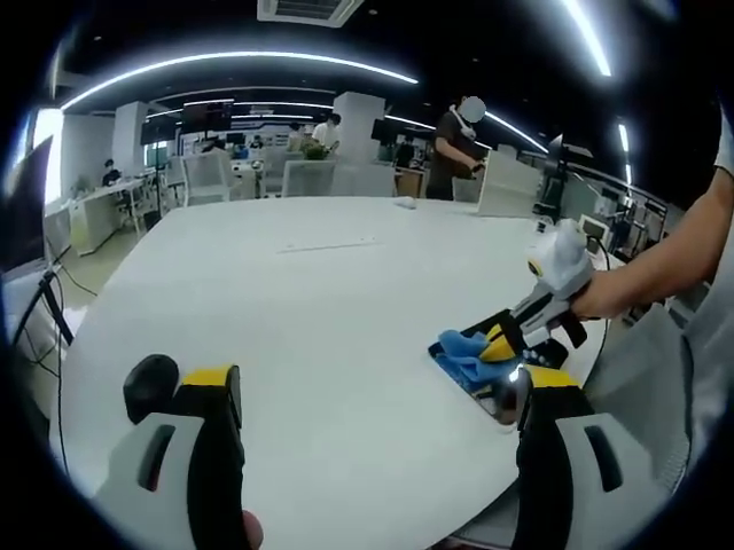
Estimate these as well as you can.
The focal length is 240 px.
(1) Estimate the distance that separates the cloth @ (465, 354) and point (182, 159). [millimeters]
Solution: Around 2448 mm.
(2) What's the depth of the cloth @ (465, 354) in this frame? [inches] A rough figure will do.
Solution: Estimated at 12 in.
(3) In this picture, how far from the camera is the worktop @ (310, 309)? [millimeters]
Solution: Maybe 394 mm.
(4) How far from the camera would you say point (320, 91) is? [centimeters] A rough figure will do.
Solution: Its depth is about 474 cm.
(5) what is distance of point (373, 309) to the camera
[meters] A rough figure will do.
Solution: 0.42 m, roughly.
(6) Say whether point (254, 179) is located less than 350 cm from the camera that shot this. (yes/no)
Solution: Yes
